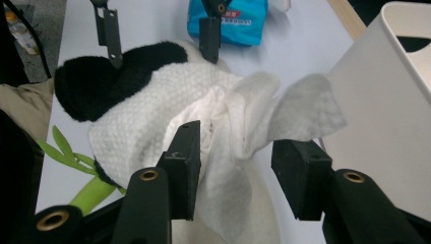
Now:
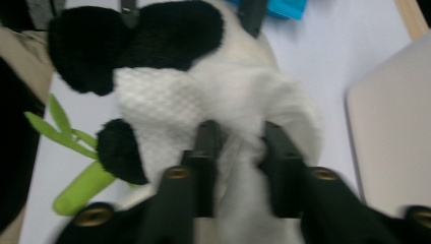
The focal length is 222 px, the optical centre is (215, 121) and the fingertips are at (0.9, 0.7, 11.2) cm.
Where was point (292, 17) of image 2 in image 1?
[253, 44]
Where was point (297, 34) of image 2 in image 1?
[260, 56]
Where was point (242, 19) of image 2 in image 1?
[202, 52]
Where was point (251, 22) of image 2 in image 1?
[209, 53]
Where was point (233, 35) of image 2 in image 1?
[195, 64]
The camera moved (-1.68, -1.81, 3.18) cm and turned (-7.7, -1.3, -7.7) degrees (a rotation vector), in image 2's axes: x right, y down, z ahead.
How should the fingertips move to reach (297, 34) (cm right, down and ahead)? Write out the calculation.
Same point in image 1: (260, 56)
Lens distortion: small
With the camera's turn undone = (260, 56) rotated by (7.7, 1.3, 7.7) degrees = (278, 29)
Disparity in x = 278 − 297 = -19 px
Pixels from centre = 278 − 215 = 63 px
Depth = (focal length × move right − pixels from centre × move ahead) ÷ disparity = (222 × (-1.68) − 63 × 3.18) ÷ (-19) = (-372.96 − 200.34) ÷ (-19) = -573.3 ÷ (-19) = 30.2 cm
Right of the camera ≈ 11.3 cm
Down from the camera ≈ -12.1 cm
Offset = (right, down, depth) − fingertips = (11.3, -12.1, 30.2) − (0.9, 0.7, 11.2) = (10.4, -12.8, 19.0) cm
Would closing now pinch that exact spot? no
